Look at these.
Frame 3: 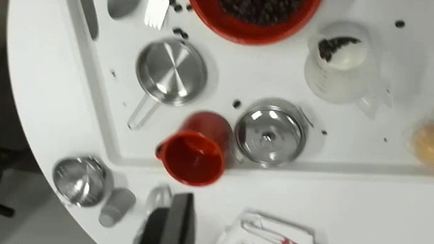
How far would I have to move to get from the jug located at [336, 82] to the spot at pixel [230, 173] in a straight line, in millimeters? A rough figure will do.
222 mm.
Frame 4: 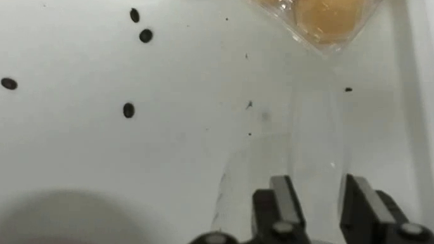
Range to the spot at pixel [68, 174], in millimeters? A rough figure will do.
338 mm.
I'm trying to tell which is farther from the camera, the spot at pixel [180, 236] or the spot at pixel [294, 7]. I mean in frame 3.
The spot at pixel [294, 7].
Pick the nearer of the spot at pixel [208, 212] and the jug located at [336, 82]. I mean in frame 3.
The jug located at [336, 82].
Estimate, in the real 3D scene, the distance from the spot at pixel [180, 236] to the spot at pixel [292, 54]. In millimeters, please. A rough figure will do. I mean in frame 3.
521 mm.
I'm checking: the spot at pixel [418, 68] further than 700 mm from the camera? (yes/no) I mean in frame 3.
No.
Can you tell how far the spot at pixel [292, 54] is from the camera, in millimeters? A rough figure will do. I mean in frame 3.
620 mm.
